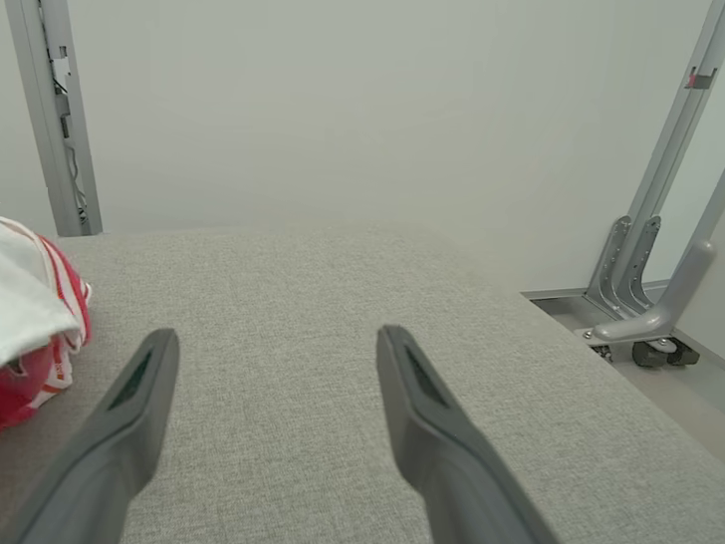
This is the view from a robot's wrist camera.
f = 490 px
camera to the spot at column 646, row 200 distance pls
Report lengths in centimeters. 101.1 centimeters
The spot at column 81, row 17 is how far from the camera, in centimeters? 55.5 centimeters
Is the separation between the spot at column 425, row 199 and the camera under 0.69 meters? no
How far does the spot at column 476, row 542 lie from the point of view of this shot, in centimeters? 6.7 centimeters
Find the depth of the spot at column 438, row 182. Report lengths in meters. 0.862 meters
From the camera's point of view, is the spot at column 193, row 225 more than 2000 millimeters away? no
